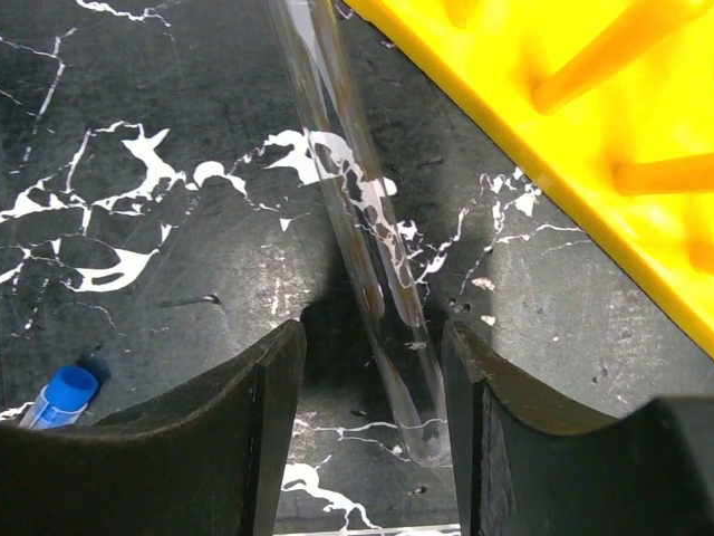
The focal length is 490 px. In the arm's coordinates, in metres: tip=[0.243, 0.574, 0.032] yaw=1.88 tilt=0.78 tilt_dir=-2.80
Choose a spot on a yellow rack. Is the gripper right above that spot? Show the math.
Yellow rack: at (675, 108)
Spot straight below the gripper: (371, 326)
Error right in the picture ≈ 0.082 m
Error up in the picture ≈ 0.062 m
Picture right, in the arm's axes = (cos(yaw), sin(yaw)) = (cos(1.88), sin(1.88)) = (-0.304, 0.953)
Picture up, in the arm's axes = (-sin(yaw), cos(yaw)) = (-0.953, -0.304)
Move = error right × picture right + error up × picture up = 0.082 × (-0.304, 0.953) + 0.062 × (-0.953, -0.304) = (-0.084, 0.059) m
Goal = tip + move = (0.243, 0.574) + (-0.084, 0.059) = (0.159, 0.633) m
Distance to move = √((-0.084)² + 0.059²) = 0.103 m
Lined up (within 0.02 m)? 0.103 ≥ 0.02, so no
